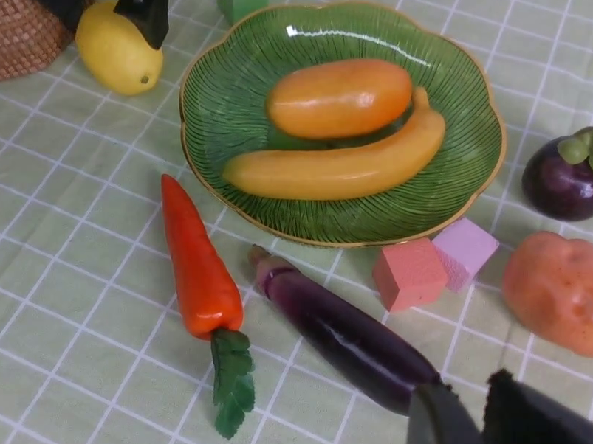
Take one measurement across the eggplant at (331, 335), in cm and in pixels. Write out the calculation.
Physical size ≈ 3.9 cm
Edge pixels: (319, 352), (354, 306)
Apparent size = sqrt((354 - 319)^2 + (352 - 306)^2) = 58 px
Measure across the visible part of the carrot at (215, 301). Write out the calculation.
Physical size ≈ 4.2 cm
Edge pixels: (179, 311), (239, 296)
Apparent size = sqrt((239 - 179)^2 + (311 - 296)^2) = 62 px
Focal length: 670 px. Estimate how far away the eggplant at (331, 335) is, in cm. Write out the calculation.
Depth = focal length * physical size / apparent size = 670 * 3.9 / 58 = 45.1 cm
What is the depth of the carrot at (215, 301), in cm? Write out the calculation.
Depth = focal length * physical size / apparent size = 670 * 4.2 / 62 = 45.4 cm
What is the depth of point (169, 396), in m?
0.453
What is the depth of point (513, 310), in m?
0.466
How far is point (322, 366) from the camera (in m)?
0.461
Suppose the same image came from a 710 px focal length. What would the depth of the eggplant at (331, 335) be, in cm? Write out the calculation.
Depth = focal length * physical size / apparent size = 710 * 3.9 / 58 = 47.7 cm
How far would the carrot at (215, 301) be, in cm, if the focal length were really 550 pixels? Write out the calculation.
Depth = focal length * physical size / apparent size = 550 * 4.2 / 62 = 37.3 cm
